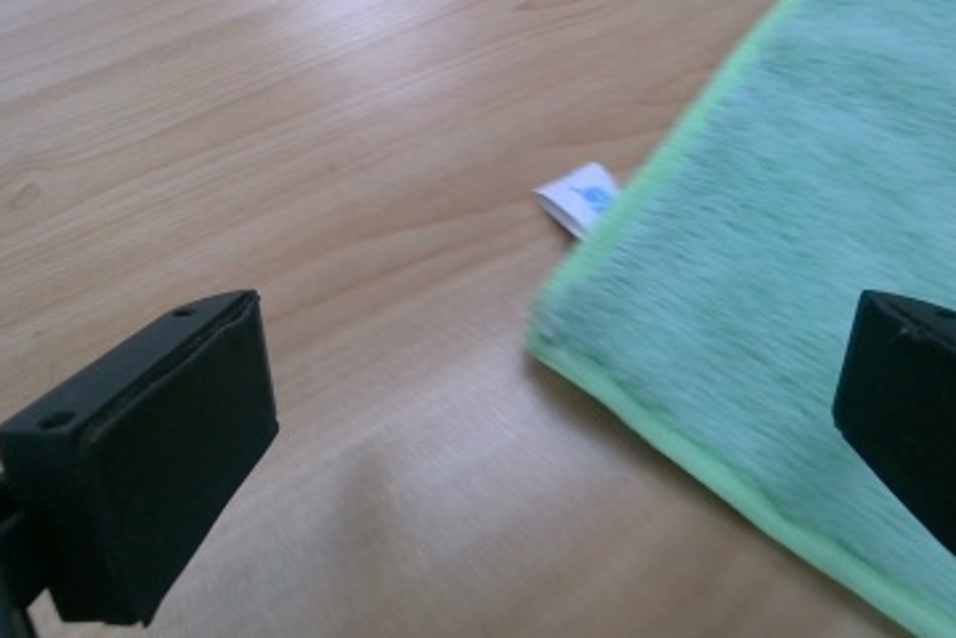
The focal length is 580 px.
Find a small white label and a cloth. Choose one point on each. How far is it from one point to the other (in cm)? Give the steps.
Small white label: pixel (580, 198), depth ≈ 15.7 cm
Cloth: pixel (859, 200), depth ≈ 15.7 cm
Offset in the image plane ≈ 7.7 cm
Depth offset = 15.7 − 15.7 = 0.0 cm
Total distance = √(offset in the image plane² + depth offset²) = √(7.7² + 0.0²) = 7.7 cm
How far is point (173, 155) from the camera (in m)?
0.16
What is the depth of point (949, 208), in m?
0.16
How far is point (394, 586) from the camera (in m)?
0.12
